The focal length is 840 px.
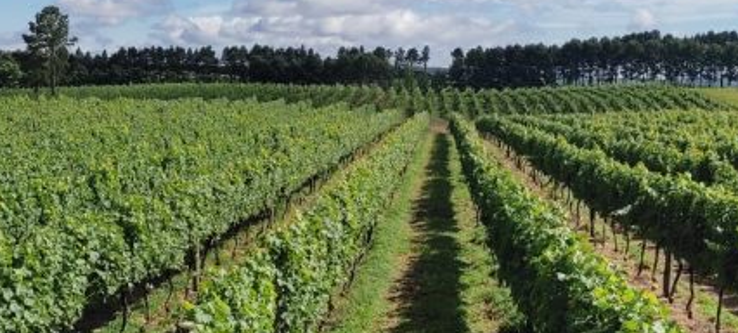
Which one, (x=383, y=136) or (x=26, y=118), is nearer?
(x=26, y=118)

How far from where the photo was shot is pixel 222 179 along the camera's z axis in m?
23.5

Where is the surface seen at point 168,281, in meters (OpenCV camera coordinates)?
(-4.89, 2.81, 20.19)

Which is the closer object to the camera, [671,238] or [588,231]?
[671,238]

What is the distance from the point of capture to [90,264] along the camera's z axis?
14.4 m

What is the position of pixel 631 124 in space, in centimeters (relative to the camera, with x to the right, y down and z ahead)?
(1906, -305, 6176)

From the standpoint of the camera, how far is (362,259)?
22072 mm

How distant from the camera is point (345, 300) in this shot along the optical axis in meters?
17.8

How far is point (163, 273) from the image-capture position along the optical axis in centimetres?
2077

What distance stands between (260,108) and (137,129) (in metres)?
27.1

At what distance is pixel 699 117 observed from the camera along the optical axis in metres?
70.7

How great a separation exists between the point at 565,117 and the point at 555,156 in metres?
45.2

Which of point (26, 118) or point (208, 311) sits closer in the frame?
point (208, 311)

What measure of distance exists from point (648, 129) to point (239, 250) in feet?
123

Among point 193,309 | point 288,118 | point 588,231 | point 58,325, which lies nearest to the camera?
point 193,309

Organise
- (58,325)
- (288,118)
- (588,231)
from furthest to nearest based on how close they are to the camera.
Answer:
(288,118) > (588,231) > (58,325)

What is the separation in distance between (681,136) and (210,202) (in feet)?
103

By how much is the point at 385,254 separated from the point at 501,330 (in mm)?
7539

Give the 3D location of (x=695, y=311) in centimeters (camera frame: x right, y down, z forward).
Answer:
(684, 304, 1765)

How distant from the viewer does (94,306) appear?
17.5 meters

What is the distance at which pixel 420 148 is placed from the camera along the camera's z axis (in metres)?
63.1

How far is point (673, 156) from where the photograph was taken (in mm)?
30997

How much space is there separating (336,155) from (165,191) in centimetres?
2098
